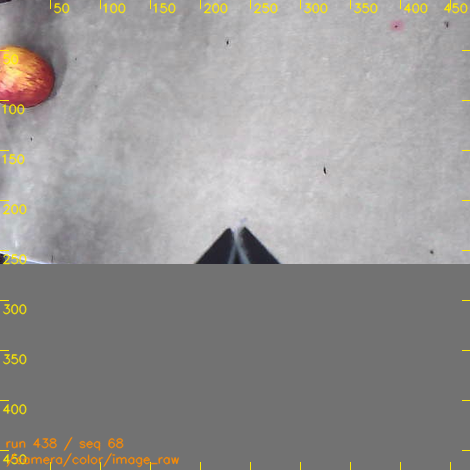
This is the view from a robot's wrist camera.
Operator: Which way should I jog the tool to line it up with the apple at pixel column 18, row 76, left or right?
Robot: left
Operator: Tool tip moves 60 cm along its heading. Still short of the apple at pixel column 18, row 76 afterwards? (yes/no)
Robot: no
